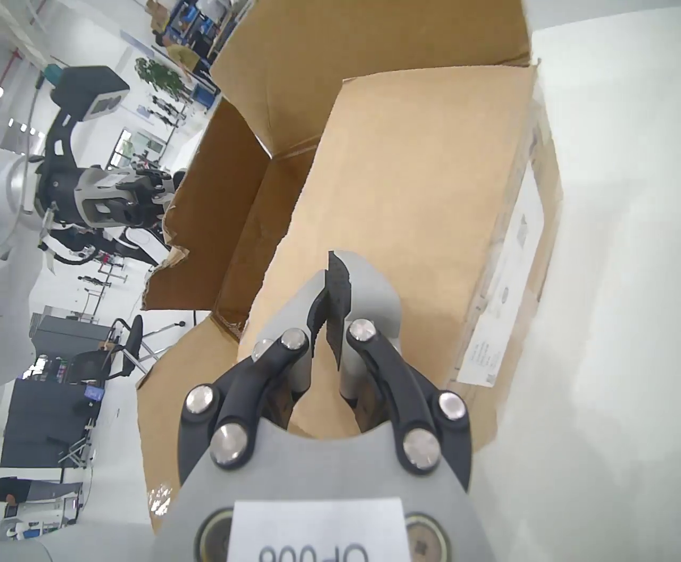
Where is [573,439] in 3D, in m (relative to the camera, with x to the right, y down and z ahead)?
(0.186, 0.132, 0.174)

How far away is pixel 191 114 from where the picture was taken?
504.3 centimetres

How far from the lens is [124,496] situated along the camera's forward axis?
2275 mm

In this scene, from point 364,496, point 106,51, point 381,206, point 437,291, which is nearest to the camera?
point 364,496

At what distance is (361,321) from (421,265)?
0.193ft

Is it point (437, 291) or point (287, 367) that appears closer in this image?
point (287, 367)

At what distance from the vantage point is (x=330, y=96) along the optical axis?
22.5cm

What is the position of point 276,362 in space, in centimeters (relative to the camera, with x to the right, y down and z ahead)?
(-1.6, 2.7, 7.4)

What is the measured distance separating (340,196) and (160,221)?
0.219m

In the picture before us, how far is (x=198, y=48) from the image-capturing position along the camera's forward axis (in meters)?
3.874

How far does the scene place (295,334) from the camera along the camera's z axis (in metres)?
0.082

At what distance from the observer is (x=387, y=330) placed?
9.5 cm

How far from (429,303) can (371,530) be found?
95 mm

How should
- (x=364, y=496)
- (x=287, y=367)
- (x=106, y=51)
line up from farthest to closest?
(x=106, y=51)
(x=287, y=367)
(x=364, y=496)

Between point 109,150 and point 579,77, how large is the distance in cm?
697.0

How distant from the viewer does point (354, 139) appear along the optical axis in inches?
7.01

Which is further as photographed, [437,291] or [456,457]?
[437,291]

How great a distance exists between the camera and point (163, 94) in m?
4.821

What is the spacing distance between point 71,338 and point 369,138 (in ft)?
16.777

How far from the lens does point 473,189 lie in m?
0.125

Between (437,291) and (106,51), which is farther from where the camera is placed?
(106,51)

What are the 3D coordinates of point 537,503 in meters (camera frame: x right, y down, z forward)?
(0.161, 0.185, 0.175)

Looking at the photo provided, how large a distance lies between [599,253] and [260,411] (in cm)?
28.4
